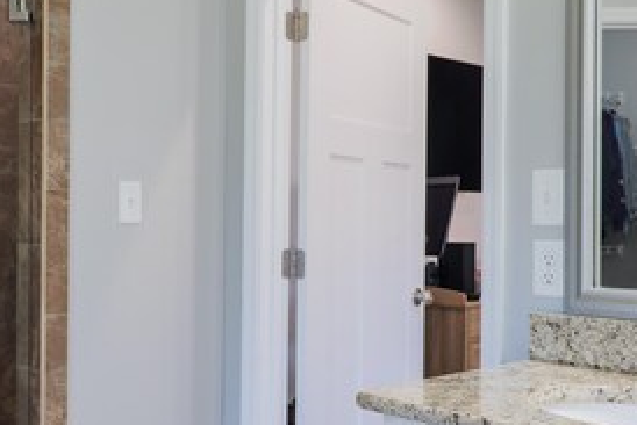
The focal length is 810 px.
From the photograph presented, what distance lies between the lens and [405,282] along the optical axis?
2963 mm

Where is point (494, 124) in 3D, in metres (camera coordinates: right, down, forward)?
(0.39, -0.19, 1.82)

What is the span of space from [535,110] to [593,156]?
0.16 m

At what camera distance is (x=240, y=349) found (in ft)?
8.00

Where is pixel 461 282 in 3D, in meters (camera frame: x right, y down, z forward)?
(0.64, 0.32, 3.69)

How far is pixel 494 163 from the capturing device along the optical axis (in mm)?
1818

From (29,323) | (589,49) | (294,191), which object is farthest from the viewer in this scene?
(294,191)

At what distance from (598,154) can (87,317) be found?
135 centimetres

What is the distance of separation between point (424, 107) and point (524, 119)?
1322 mm

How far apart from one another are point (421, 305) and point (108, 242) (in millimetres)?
1325

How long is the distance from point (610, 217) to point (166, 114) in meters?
1.27

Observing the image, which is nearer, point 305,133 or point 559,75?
point 559,75

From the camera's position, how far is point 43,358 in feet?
6.76

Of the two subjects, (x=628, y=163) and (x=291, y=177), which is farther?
(x=291, y=177)

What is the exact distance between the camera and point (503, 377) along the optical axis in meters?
1.57

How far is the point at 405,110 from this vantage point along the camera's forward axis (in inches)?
117

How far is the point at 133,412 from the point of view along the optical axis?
226 cm

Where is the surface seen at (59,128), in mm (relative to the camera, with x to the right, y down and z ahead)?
(-683, -220, 2088)

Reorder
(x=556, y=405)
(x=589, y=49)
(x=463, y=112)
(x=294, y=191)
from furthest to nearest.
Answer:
(x=463, y=112) → (x=294, y=191) → (x=589, y=49) → (x=556, y=405)

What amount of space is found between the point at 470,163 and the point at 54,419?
8.48 ft

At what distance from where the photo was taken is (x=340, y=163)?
2623mm

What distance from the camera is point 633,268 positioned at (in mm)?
1657

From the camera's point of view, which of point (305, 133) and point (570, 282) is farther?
point (305, 133)
